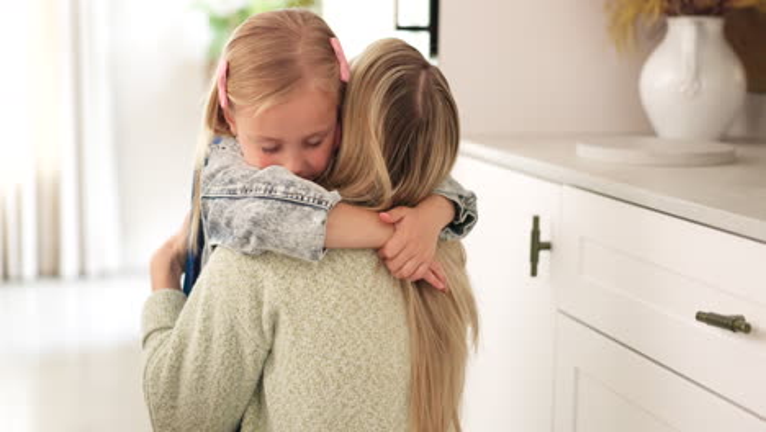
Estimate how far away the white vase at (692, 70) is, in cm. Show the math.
Edges: (692, 16), (692, 139)
True span: about 25.1 cm
Span in the image = 139 - 16 = 123 px
Focal length: about 1010 px
Depth = focal length * true span / span in the image = 1010 * 25.1 / 123 = 206.1 cm
